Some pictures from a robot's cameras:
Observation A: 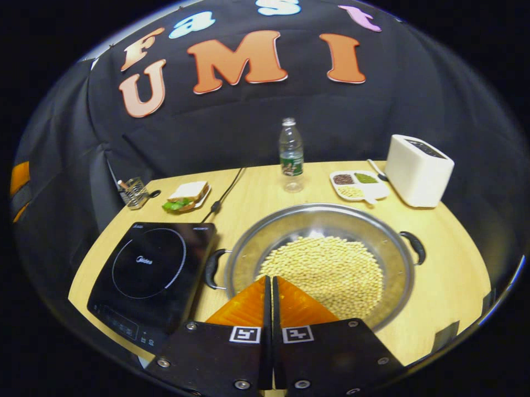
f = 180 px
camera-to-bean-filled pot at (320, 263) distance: 27.9 cm.
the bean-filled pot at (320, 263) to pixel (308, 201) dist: 22.0 cm.
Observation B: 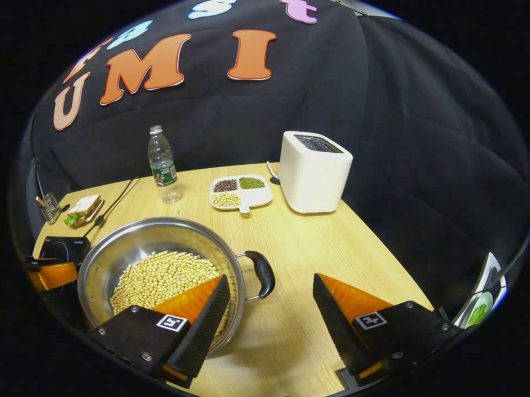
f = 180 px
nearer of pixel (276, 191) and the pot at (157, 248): The pot at (157, 248).
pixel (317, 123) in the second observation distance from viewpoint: 67.4 cm.
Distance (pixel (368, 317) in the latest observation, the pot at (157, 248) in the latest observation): 32.8 cm.
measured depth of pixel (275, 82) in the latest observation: 53.8 cm.
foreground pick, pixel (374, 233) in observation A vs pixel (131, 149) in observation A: Pixel (374, 233) in observation A.
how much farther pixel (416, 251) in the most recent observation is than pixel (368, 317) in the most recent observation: 43.3 cm.
